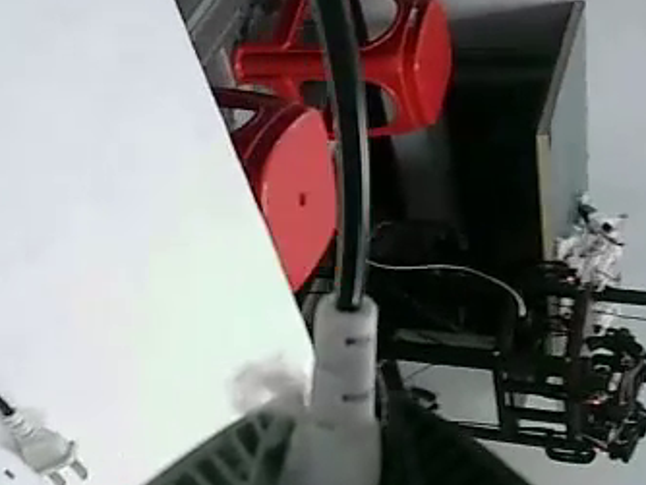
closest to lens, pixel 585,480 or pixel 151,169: Pixel 151,169
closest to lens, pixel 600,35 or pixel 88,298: Pixel 88,298
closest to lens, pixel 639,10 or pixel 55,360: Pixel 55,360
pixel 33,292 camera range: 431 mm
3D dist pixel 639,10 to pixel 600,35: 113 mm
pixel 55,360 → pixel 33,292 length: 42 mm
